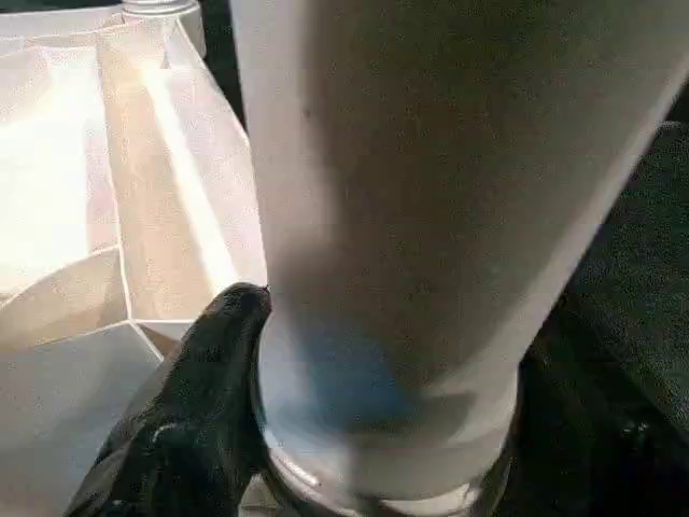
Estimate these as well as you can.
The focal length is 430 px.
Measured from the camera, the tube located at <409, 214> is 4.6 centimeters away.
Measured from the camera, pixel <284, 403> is 7.4 centimeters away.
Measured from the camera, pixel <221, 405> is 6.6 centimeters away.
